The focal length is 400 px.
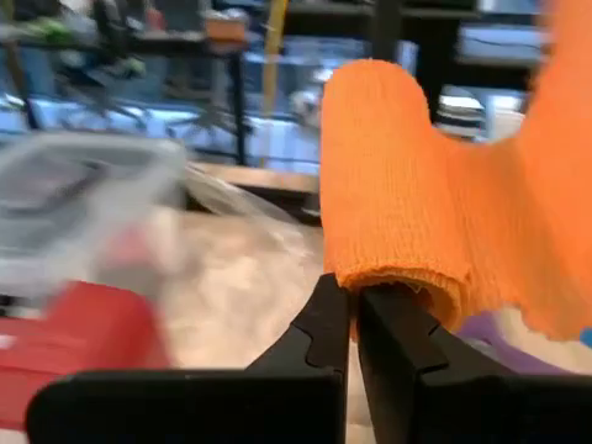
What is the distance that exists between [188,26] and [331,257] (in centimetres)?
243.8

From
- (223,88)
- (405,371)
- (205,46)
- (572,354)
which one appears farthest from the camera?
(223,88)

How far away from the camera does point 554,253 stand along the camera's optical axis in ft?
0.442

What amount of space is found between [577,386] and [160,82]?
308.4 cm

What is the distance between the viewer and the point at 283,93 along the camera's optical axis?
332.6 centimetres

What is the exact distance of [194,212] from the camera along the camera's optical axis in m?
0.623

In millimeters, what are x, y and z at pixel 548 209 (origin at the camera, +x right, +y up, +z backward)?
(91, 5, -140)

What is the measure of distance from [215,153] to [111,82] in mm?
1091

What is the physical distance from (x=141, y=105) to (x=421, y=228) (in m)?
3.505

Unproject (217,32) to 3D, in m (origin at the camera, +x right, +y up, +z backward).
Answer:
(-0.410, 0.992, -2.103)

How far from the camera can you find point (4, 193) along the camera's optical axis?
349mm

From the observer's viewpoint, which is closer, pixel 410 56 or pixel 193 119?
pixel 410 56

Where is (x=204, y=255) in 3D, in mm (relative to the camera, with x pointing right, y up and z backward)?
(-102, -38, -448)

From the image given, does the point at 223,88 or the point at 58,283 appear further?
the point at 223,88

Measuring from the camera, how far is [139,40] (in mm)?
1836

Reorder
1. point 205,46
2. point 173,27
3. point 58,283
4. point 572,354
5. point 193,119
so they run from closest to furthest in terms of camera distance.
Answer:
point 58,283, point 572,354, point 205,46, point 173,27, point 193,119

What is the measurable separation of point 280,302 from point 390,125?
311mm

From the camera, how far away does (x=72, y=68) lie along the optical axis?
9.925 feet

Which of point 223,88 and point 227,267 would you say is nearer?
point 227,267

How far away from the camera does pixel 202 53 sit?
6.045 feet

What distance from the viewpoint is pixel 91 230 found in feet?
0.980

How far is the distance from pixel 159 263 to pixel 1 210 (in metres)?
0.172

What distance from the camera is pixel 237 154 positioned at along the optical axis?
2.467 m
